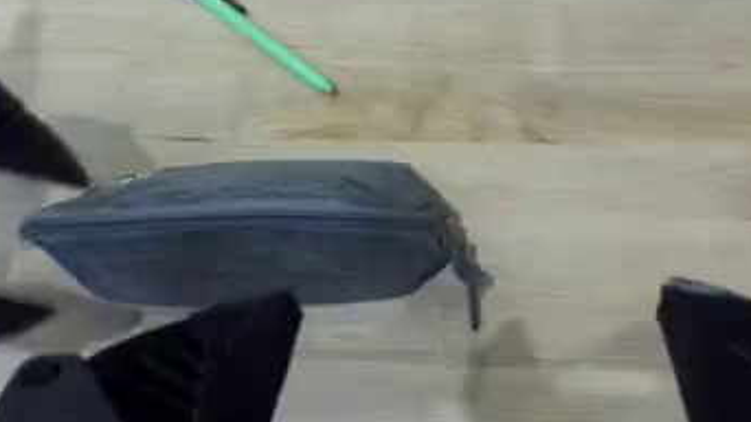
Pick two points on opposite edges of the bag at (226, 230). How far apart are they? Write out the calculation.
Real size ≈ 23.7 cm
Opposite edges: (32, 217), (472, 248)
Size in the image = √((472 − 32)² + (248 − 217)²) = 441 px
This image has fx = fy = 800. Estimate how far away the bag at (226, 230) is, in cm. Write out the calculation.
Distance = focal length × real size ÷ size in the image = 800 × 23.7 ÷ 441 = 43.0 cm
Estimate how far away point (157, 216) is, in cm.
40.7
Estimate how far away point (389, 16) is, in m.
0.52
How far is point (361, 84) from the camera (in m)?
0.51
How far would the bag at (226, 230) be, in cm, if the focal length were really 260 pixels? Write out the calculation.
Distance = focal length × real size ÷ size in the image = 260 × 23.7 ÷ 441 = 14.0 cm
